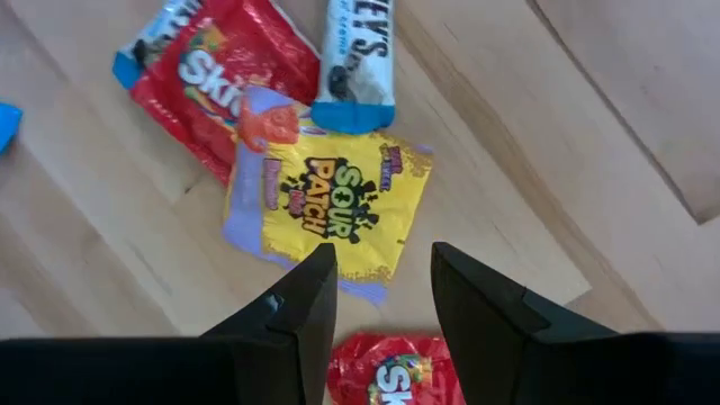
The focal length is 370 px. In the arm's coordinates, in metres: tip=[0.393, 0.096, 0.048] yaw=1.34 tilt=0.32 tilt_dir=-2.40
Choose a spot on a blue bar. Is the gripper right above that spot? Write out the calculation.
Blue bar: pixel (359, 56)
Going straight down, the gripper lands at: (410, 228)
Gap right in the picture ≈ -0.019 m
Gap up in the picture ≈ 0.065 m
Picture right, in the arm's axes = (cos(yaw), sin(yaw)) = (cos(1.34), sin(1.34)) = (0.229, 0.973)
Picture up, in the arm's axes = (-sin(yaw), cos(yaw)) = (-0.973, 0.229)
Move = gap right × picture right + gap up × picture up = -0.019 × (0.229, 0.973) + 0.065 × (-0.973, 0.229) = (-0.068, -0.004) m
Goal = tip + move = (0.393, 0.096) + (-0.068, -0.004) = (0.325, 0.092) m
Distance to move = √((-0.068)² + (-0.004)²) = 0.068 m
Lined up (within 0.02 m)? 0.068 ≥ 0.02, so no
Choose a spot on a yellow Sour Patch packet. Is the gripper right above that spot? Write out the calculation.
Yellow Sour Patch packet: pixel (326, 203)
Going straight down, the gripper lands at: (410, 228)
Gap right in the picture ≈ -0.035 m
Gap up in the picture ≈ 0.009 m
Picture right, in the arm's axes = (cos(yaw), sin(yaw)) = (cos(1.34), sin(1.34)) = (0.229, 0.973)
Picture up, in the arm's axes = (-sin(yaw), cos(yaw)) = (-0.973, 0.229)
Move = gap right × picture right + gap up × picture up = -0.035 × (0.229, 0.973) + 0.009 × (-0.973, 0.229) = (-0.017, -0.032) m
Goal = tip + move = (0.393, 0.096) + (-0.017, -0.032) = (0.376, 0.064) m
Distance to move = √((-0.017)² + (-0.032)²) = 0.036 m
Lined up (within 0.02 m)? 0.036 ≥ 0.02, so no
